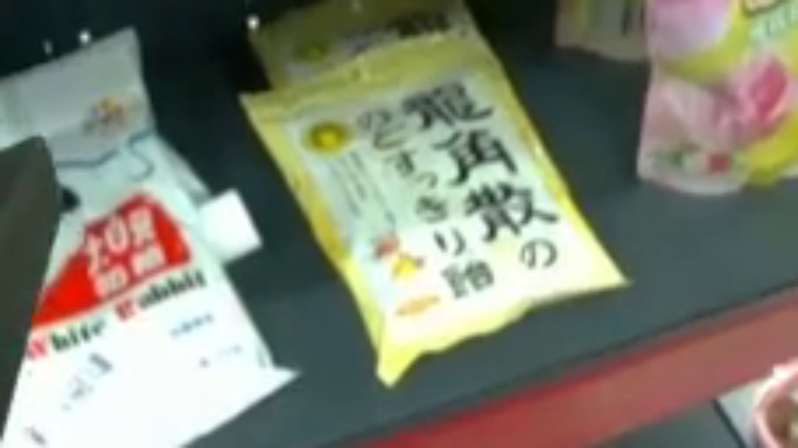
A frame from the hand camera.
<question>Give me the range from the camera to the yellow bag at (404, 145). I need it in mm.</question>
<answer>Roughly 591 mm.</answer>
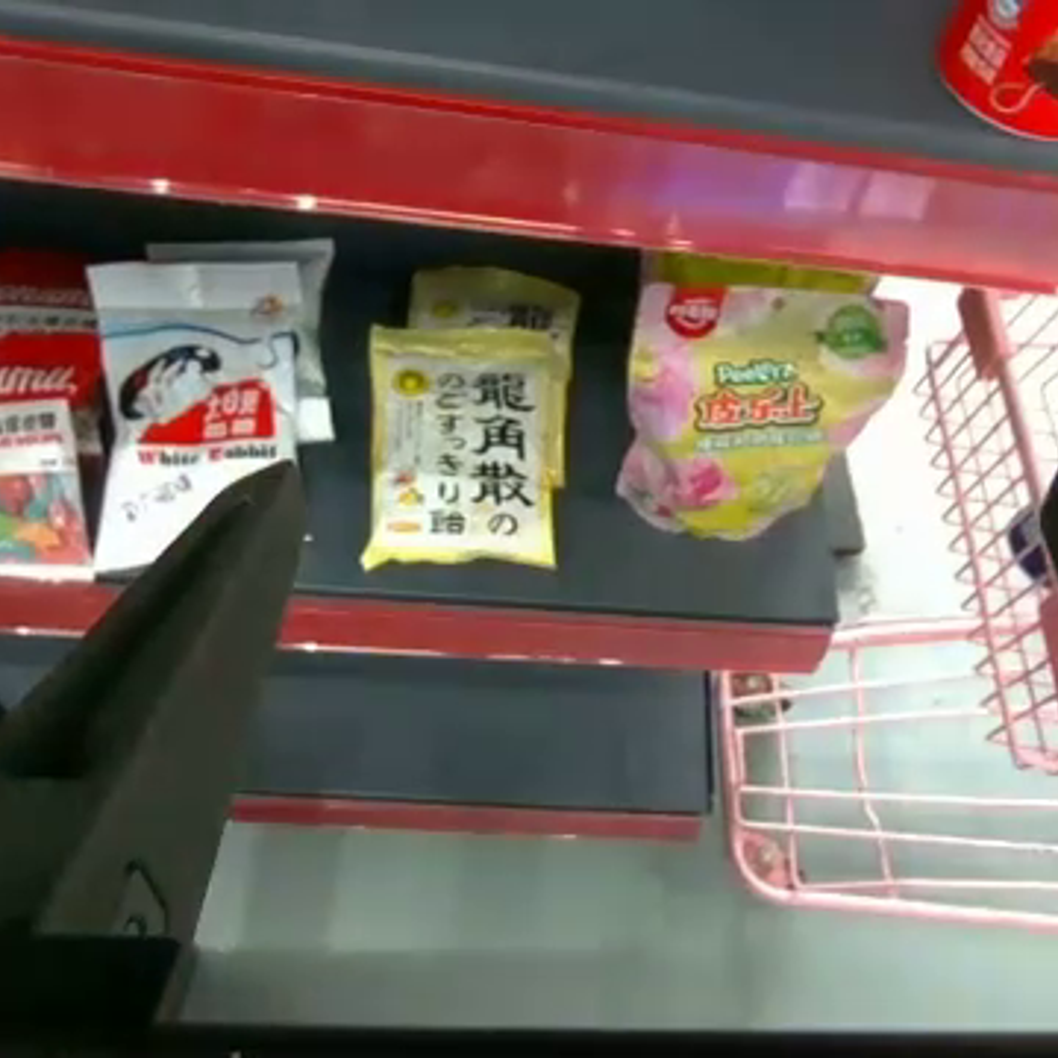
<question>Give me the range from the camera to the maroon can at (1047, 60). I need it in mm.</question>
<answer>Roughly 296 mm.</answer>
